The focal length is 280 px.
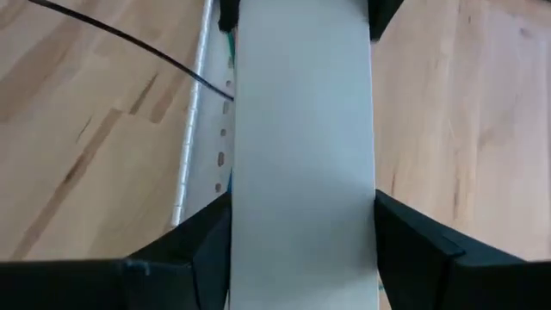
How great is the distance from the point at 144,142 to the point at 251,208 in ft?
0.583

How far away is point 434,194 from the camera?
0.262 metres

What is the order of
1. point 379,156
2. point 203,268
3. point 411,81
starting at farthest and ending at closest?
point 411,81 > point 379,156 > point 203,268

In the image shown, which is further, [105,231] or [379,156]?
[379,156]

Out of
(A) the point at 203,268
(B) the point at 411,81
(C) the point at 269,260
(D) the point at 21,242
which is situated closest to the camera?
(A) the point at 203,268

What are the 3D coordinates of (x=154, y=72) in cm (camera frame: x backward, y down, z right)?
(-25.0, -7.5, -10.9)

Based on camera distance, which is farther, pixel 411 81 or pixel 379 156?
pixel 411 81

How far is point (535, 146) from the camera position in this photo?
0.300m

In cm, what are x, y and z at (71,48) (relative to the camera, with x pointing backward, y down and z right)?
(-24.3, -9.5, -18.0)

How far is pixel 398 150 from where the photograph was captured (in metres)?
0.269

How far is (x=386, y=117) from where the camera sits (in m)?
0.278

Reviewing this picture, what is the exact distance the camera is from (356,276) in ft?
0.286

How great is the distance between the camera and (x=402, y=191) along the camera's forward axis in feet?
0.845

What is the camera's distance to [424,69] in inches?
11.98

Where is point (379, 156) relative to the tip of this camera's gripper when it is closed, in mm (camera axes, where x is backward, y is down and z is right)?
(-155, -19, 87)

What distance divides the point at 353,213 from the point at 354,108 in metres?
0.036

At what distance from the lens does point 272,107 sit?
0.313ft

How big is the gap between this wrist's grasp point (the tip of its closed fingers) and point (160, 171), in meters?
0.157

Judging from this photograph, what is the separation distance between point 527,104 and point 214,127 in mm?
349

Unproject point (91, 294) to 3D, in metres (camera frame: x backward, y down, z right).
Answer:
(-0.034, 0.017, -0.023)

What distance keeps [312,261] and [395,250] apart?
2.5cm

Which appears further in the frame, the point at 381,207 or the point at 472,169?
the point at 472,169

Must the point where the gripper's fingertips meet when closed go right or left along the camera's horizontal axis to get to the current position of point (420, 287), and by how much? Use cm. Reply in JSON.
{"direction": "right", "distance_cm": 2.6}

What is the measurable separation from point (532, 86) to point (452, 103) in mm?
118

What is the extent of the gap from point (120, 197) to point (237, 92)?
170mm

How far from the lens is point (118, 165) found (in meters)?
0.222

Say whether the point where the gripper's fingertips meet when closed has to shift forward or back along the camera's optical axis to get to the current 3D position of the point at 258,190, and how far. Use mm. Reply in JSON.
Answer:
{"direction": "back", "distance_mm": 20}
